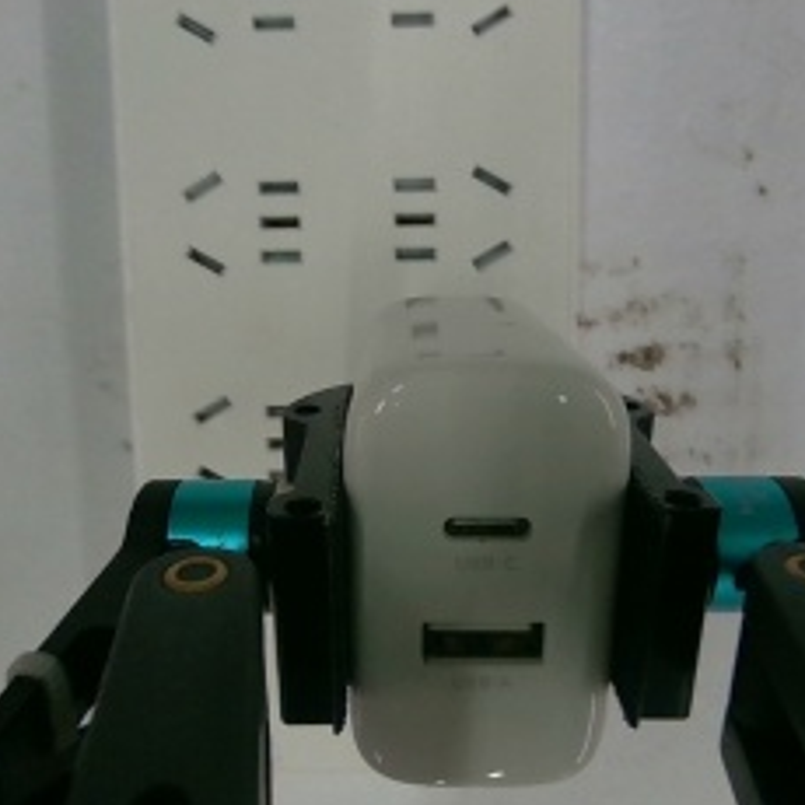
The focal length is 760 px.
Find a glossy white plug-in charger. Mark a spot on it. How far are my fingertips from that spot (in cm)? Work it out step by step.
Where the fingertips would meet: pixel (441, 449), depth ≈ 11.2 cm
Glossy white plug-in charger: pixel (488, 421), depth ≈ 7.9 cm
Forward = object depth − fingertip depth = 7.9 − 11.2 = -3.3 cm
Right of the fingertips ≈ 0.2 cm
Down from the fingertips ≈ -0.5 cm
Distance = √(forward² + right² + down²) = √((-3.3)² + 0.2² + (-0.5)²) = 3.3 cm
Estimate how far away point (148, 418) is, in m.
0.146
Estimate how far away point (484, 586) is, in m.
0.082
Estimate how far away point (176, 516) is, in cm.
8.4
